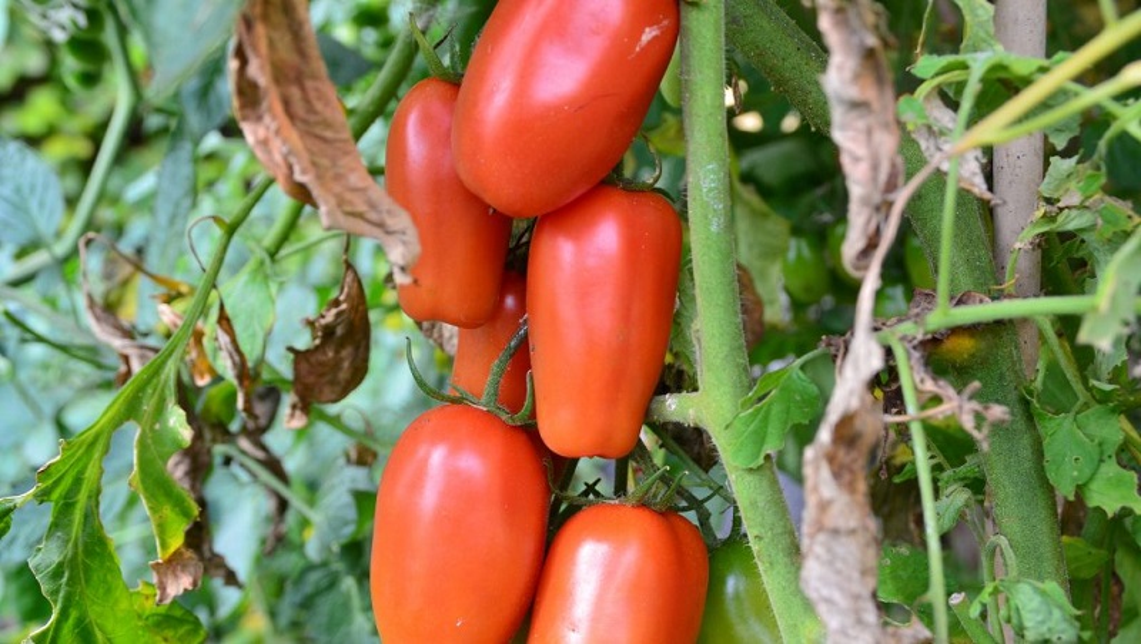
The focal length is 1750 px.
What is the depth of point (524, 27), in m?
0.47
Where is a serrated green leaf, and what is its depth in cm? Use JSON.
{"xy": [154, 469], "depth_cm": 54.6}
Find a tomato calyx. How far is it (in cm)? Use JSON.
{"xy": [488, 389], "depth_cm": 50.8}
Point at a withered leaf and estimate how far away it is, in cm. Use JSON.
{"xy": [333, 351], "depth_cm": 58.8}
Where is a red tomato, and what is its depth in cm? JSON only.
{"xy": [601, 317], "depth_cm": 47.8}
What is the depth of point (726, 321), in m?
0.47
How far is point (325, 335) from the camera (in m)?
0.58
